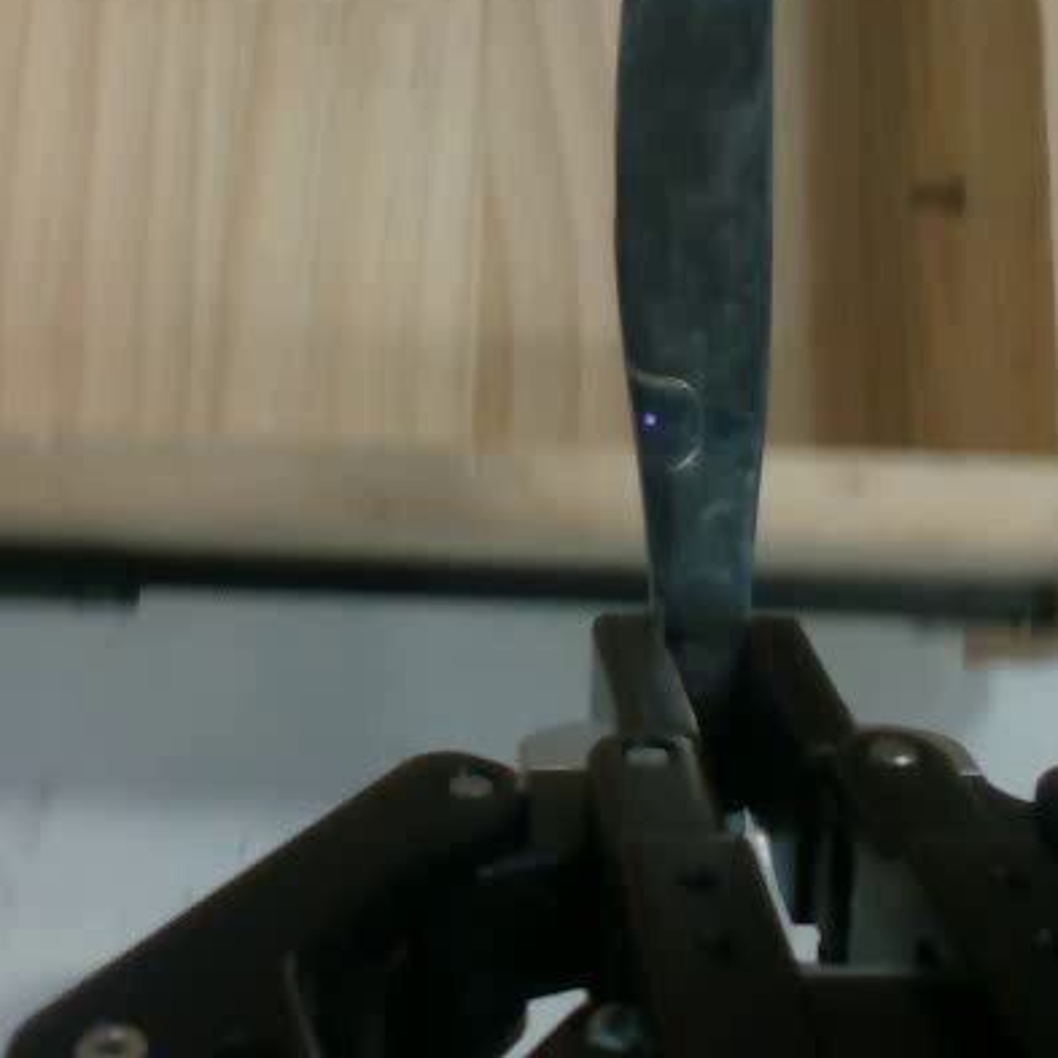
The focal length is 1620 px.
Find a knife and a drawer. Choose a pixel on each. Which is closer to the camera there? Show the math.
Knife: at (698, 249), depth ≈ 17.0 cm
Drawer: at (106, 170), depth ≈ 40.9 cm
Depths: 17.0 < 40.9
Answer: knife
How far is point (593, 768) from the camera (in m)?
0.136
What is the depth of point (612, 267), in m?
0.403
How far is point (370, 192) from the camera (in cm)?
40.7
